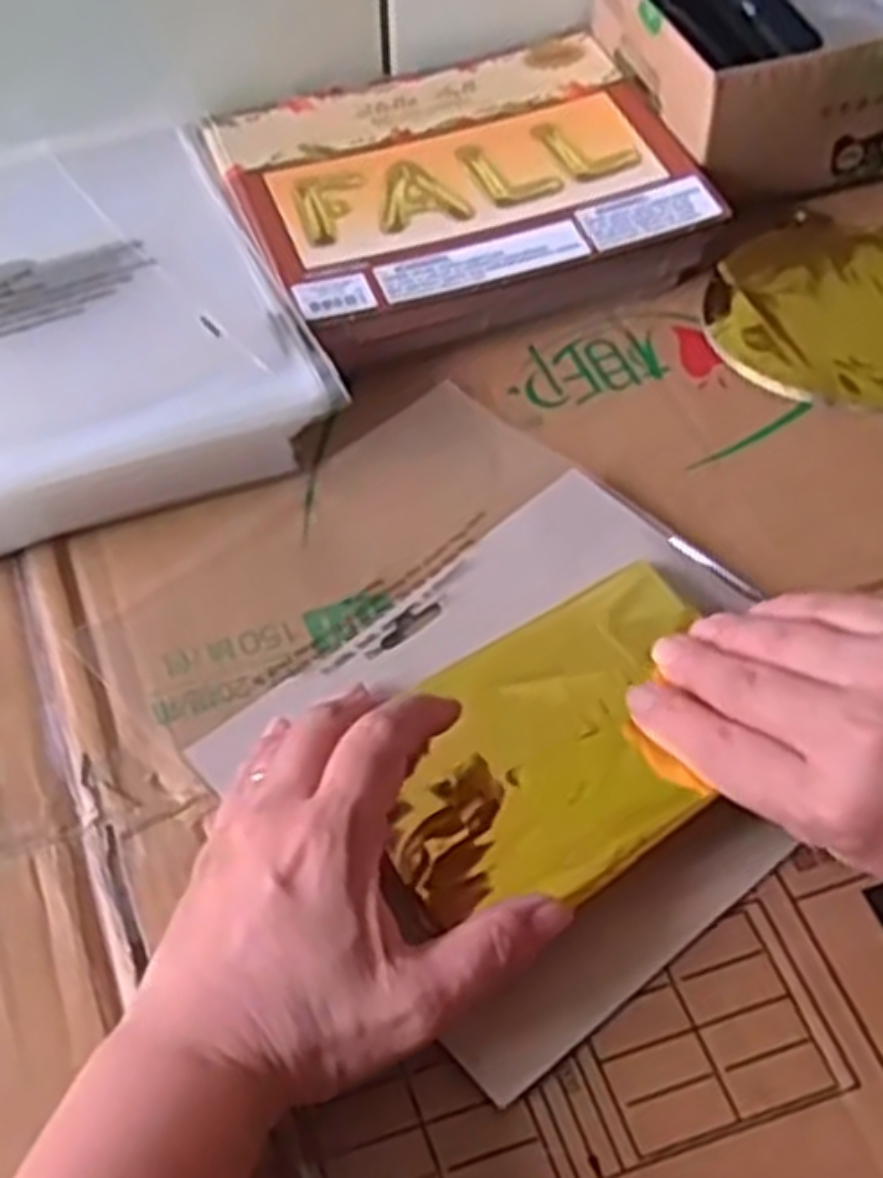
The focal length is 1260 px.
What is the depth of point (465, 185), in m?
0.561
